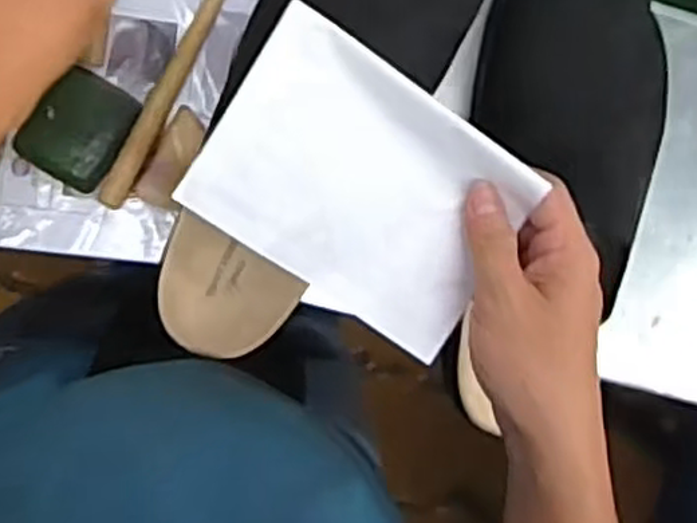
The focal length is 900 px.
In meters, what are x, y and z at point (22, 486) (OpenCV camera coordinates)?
(-0.130, 0.090, 0.361)

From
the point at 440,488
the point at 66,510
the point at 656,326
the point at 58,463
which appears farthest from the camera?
the point at 440,488

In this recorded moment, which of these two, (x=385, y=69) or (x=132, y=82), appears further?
(x=132, y=82)

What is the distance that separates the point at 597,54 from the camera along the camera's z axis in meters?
0.53

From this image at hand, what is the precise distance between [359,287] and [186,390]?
123mm

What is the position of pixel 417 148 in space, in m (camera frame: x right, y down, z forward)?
(0.032, -0.053, 0.423)

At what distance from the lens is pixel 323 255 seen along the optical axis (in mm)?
434

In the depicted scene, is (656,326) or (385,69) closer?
(385,69)

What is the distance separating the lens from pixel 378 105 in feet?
1.38

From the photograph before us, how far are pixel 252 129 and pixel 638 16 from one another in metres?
0.26

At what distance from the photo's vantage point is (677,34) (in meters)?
0.60

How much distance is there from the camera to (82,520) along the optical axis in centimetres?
33.6

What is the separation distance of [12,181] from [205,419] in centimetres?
20.5

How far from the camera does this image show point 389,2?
1.561 ft

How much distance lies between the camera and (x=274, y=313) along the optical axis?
538 millimetres

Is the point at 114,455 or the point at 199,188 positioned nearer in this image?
the point at 114,455

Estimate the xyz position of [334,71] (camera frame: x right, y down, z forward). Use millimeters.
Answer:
(-7, -90, 423)

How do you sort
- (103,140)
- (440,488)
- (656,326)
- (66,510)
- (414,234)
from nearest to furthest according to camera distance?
1. (66,510)
2. (414,234)
3. (103,140)
4. (656,326)
5. (440,488)

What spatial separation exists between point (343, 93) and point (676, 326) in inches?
13.06

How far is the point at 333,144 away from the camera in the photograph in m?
0.43

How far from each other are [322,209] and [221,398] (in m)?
0.12

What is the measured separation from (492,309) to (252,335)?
185mm

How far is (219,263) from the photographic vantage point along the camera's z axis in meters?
0.53
